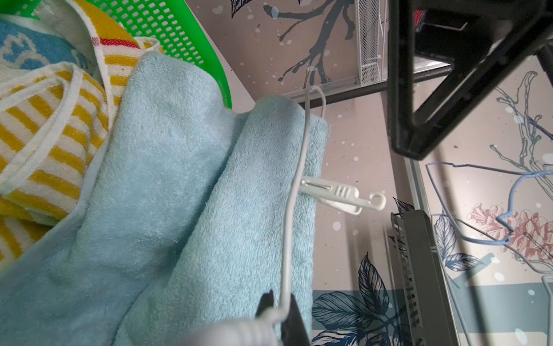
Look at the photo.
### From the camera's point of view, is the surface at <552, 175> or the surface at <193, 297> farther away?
the surface at <552, 175>

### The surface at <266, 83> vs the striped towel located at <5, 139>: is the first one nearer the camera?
nope

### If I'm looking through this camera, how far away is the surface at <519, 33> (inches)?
3.3in

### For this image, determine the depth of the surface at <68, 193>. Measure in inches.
6.7in

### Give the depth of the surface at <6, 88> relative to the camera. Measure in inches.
6.4in

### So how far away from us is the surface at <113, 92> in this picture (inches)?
8.0in

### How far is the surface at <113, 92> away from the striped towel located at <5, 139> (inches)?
2.8in

